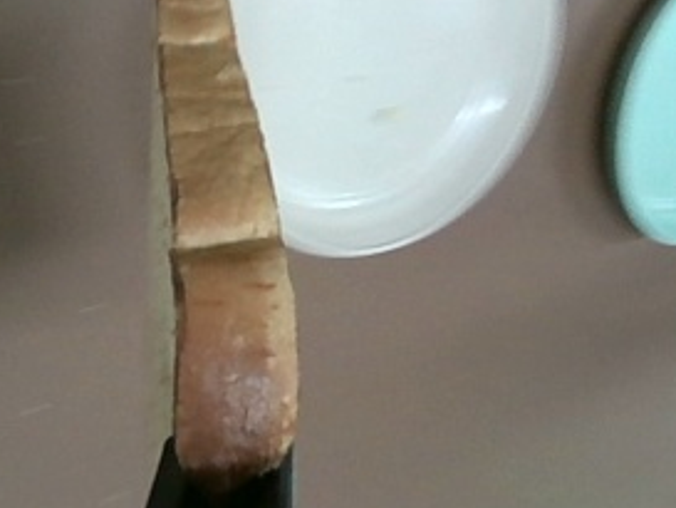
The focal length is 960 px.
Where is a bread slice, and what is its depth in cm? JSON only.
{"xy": [236, 353], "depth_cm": 13.4}
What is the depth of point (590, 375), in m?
0.66
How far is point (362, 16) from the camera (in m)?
0.46
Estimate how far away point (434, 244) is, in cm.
54.1
